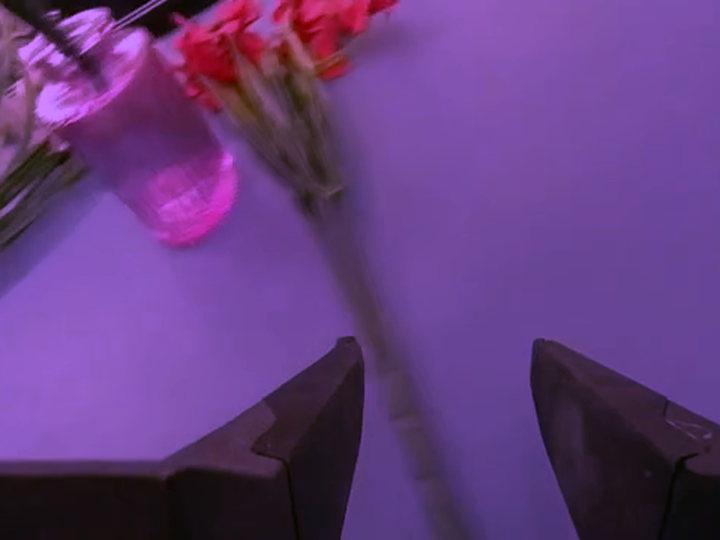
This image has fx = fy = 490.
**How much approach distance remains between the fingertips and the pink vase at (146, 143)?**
90 mm

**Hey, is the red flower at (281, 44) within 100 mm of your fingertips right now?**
No

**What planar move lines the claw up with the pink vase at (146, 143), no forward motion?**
108 mm to the left, then 40 mm up

